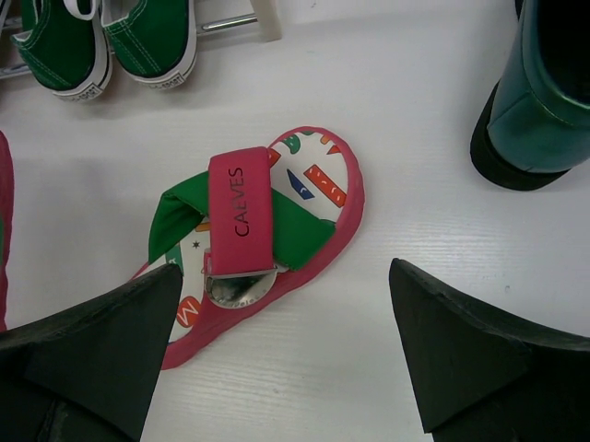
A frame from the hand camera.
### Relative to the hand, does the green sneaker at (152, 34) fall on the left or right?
Left.

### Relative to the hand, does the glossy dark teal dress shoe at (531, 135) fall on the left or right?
Right.

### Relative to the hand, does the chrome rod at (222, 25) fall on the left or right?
Left.

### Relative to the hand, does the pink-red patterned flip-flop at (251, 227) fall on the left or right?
Left.

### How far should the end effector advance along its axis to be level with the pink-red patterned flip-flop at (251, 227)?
Approx. 75 millimeters.

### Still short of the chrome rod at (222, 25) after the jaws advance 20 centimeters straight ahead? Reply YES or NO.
YES.

